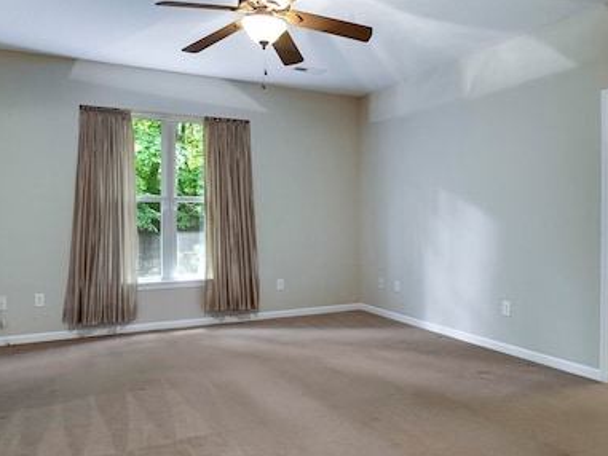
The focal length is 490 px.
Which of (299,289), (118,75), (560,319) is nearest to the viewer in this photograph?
(560,319)

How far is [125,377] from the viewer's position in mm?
3689

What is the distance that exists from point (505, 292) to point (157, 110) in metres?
3.86

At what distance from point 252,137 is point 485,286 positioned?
296 cm

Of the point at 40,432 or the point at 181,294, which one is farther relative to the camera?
the point at 181,294

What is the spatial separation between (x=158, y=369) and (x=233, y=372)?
60 cm

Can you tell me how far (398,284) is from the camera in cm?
568

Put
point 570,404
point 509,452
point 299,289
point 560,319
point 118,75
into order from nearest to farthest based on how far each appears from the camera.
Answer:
point 509,452
point 570,404
point 560,319
point 118,75
point 299,289

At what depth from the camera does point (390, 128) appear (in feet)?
18.8

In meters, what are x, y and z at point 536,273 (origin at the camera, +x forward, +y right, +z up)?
(4.05, 1.92, -0.37)

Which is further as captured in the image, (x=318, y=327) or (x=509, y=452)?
(x=318, y=327)

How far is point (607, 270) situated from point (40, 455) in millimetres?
3736

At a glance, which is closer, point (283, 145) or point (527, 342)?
point (527, 342)

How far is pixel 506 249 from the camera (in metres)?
4.30

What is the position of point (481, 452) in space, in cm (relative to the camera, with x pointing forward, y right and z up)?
(252, 89, -113)

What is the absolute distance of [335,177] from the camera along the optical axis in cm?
617

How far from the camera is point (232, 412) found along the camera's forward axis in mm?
3038

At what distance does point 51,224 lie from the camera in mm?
4700

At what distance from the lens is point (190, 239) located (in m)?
5.42

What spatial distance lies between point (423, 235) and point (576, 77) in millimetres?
2134

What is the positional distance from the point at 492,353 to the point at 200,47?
136 inches

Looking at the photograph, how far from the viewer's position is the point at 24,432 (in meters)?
2.74

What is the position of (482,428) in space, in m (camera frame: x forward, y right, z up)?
(2.80, 1.00, -1.12)
